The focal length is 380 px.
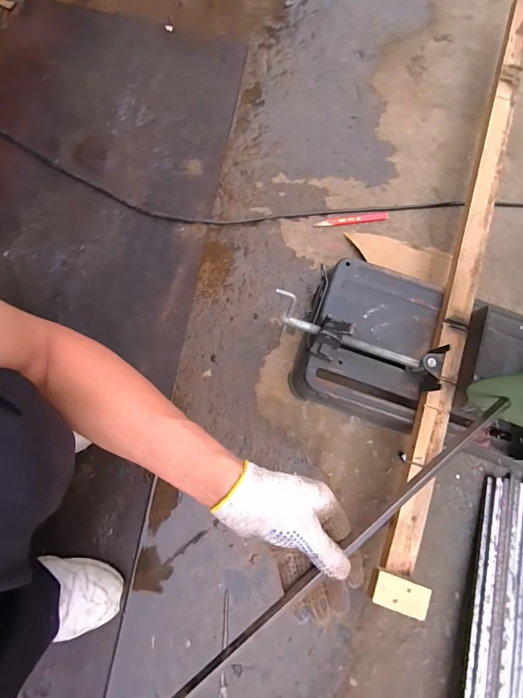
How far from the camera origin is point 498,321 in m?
0.659

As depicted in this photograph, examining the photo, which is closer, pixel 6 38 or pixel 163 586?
pixel 163 586

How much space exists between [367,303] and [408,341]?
95 millimetres

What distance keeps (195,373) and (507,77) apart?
0.832m

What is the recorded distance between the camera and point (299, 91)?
805mm

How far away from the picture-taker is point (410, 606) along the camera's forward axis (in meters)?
0.529

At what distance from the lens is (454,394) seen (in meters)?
0.614

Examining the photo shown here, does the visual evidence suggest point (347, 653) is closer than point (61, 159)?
Yes

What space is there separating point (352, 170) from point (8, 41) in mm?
737

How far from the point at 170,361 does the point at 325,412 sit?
292 mm

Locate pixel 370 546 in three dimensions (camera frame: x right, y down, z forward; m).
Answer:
(0.188, 0.339, 0.650)

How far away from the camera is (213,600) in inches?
24.51

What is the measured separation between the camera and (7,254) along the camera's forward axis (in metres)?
0.676

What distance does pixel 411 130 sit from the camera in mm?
811

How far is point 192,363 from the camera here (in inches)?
27.19

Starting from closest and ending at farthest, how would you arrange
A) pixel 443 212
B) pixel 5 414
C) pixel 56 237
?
pixel 5 414 < pixel 56 237 < pixel 443 212

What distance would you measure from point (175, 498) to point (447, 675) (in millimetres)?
537

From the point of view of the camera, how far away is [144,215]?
0.719m

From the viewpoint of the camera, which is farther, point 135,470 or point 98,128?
point 98,128

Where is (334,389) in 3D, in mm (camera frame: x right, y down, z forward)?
(121, 66, 625)

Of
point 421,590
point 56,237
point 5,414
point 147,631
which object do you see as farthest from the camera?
point 56,237

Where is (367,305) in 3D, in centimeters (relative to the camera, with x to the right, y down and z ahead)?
(18.4, -7.6, 65.6)

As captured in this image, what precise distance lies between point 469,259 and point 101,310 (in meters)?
0.649
